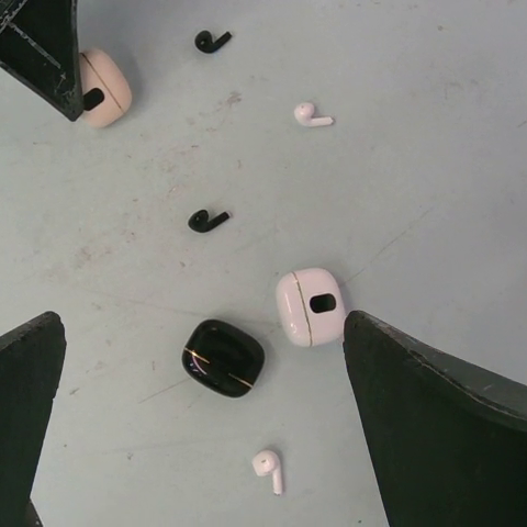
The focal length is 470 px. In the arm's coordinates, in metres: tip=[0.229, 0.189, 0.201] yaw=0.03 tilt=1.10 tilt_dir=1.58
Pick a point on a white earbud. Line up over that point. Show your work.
White earbud: pixel (266, 461)
Going straight down, the gripper lands at: (195, 346)
Gap right in the image ≈ 0.048 m
Gap up in the image ≈ -0.077 m
Image right, in the arm's axes = (cos(yaw), sin(yaw)) = (cos(0.03), sin(0.03)) = (1.000, 0.030)
Image up, in the arm's axes = (-sin(yaw), cos(yaw)) = (-0.030, 1.000)
Move = gap right × image right + gap up × image up = 0.048 × (1.000, 0.030) + (-0.077) × (-0.030, 1.000) = (0.050, -0.076) m
Target = tip + move = (0.229, 0.189) + (0.050, -0.076) = (0.279, 0.113) m
Distance to move = √(0.050² + (-0.076)²) = 0.091 m
Lined up to begin with (within 0.02 m)? 0.091 ≥ 0.02, so no
